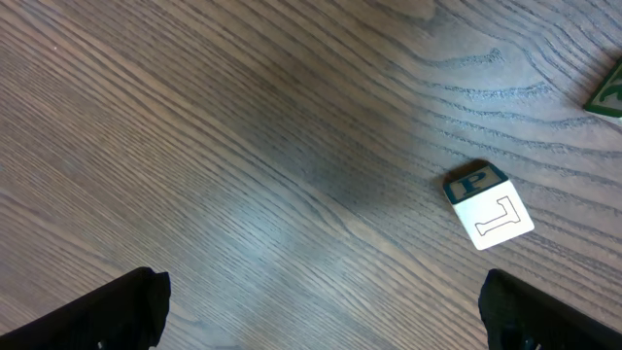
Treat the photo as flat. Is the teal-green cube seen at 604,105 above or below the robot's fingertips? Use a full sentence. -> The teal-green cube seen at 604,105 appears above the robot's fingertips in the photo.
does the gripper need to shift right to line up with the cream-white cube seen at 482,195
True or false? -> true
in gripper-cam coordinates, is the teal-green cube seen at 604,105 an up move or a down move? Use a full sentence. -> In this camera frame, the fingers aim at the teal-green cube seen at 604,105 once they move up.
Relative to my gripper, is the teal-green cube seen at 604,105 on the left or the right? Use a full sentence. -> In this image, the teal-green cube seen at 604,105 sits on the gripper's right.
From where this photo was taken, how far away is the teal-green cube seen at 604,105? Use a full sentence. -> Relative to the camera, the teal-green cube seen at 604,105 sits at a depth of 146 millimetres.
